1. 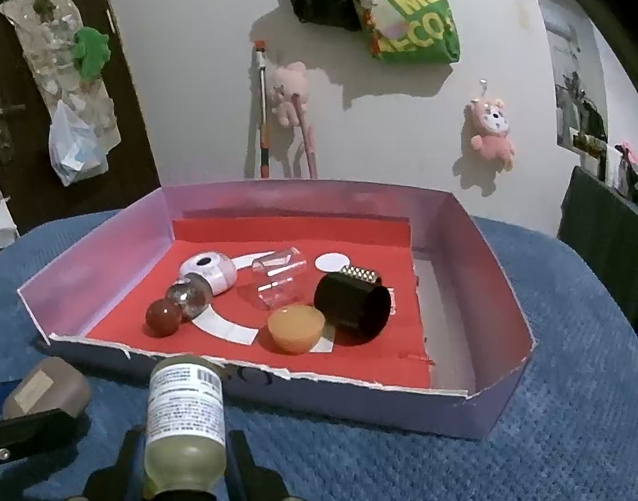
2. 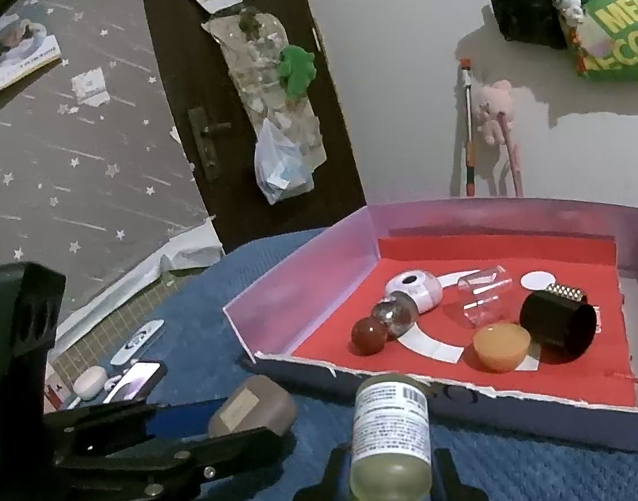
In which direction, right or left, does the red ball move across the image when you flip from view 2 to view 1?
Left
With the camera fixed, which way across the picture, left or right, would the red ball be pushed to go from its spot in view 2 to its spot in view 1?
Left
